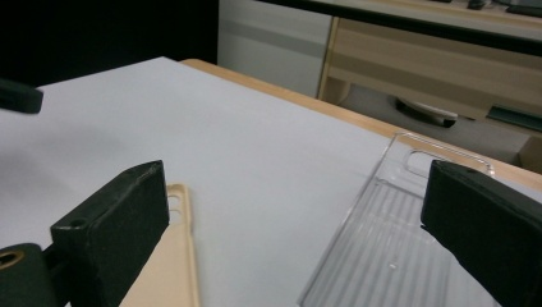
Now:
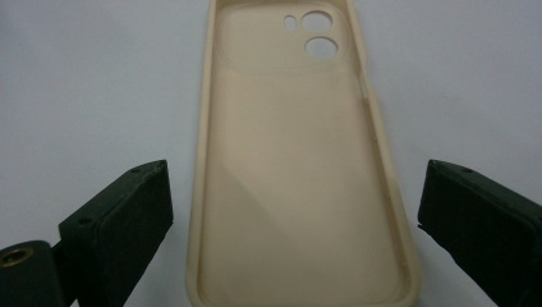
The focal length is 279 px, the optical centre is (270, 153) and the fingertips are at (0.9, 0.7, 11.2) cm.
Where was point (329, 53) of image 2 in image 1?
[176, 218]
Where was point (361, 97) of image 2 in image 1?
[186, 245]
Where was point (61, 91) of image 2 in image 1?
out of view
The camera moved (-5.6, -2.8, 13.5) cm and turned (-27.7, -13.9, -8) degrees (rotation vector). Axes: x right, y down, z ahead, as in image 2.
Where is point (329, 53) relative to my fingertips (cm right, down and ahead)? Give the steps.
Same point in image 1: (176, 218)
Lens distortion: small
Without the rotation = (176, 218) rotated by (27.7, 13.9, 8) degrees = (249, 72)
Disparity in x = 249 - 329 = -80 px
Pixels from centre = 249 - 270 = -21 px
Depth = (focal length · move right - pixels from centre · move ahead) / disparity = (279 · (-5.6) - (-21) · 13.5) / (-80) = (-1562.4 - (-283.5)) / (-80) = -1278.9 / (-80) = 16.0 cm
Right of the camera = (x - centre x) · depth / focal length = (329 - 270) · 16.0 / 279 = 3.4 cm
Down from the camera = (y - centre y) · depth / focal length = (53 - 153) · 16.0 / 279 = -5.7 cm
Offset = (right, down, depth) - fingertips = (3.4, -5.7, 16.0) - (0.9, 0.7, 11.2) = (2.5, -6.4, 4.8) cm
If I closed now, would that point be between the fingertips? no
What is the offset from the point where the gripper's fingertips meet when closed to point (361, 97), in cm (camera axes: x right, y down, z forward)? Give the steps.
Same point in image 1: (186, 245)
Lens distortion: small
Without the rotation = (186, 245) rotated by (27.7, 13.9, 8) degrees = (257, 98)
Disparity in x = 257 - 361 = -104 px
Pixels from centre = 257 - 270 = -13 px
Depth = (focal length · move right - pixels from centre · move ahead) / disparity = (279 · (-5.6) - (-13) · 13.5) / (-104) = (-1562.4 - (-175.5)) / (-104) = -1386.9 / (-104) = 13.3 cm
Right of the camera = (x - centre x) · depth / focal length = (361 - 270) · 13.3 / 279 = 4.3 cm
Down from the camera = (y - centre y) · depth / focal length = (97 - 153) · 13.3 / 279 = -2.7 cm
Offset = (right, down, depth) - fingertips = (4.3, -2.7, 13.3) - (0.9, 0.7, 11.2) = (3.4, -3.4, 2.1) cm
If I closed now, would that point be between the fingertips? no
